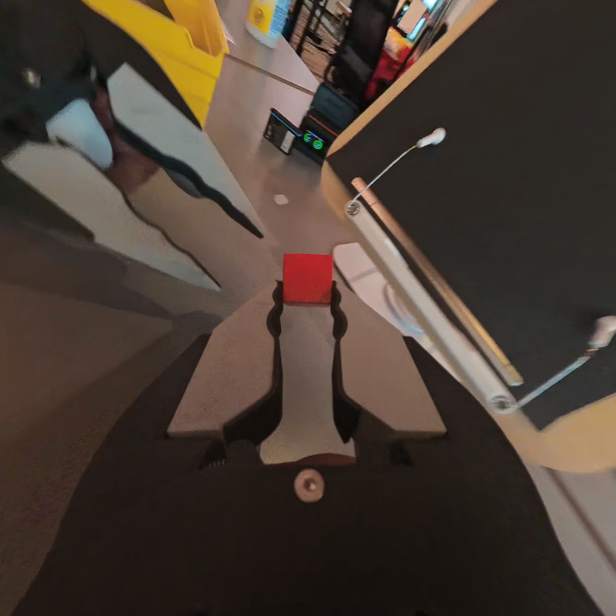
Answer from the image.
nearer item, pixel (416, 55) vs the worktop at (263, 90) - The worktop at (263, 90)
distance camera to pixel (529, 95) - 0.20 m
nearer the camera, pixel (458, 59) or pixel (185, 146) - Pixel (185, 146)
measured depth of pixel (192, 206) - 0.26 m
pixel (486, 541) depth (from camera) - 0.04 m
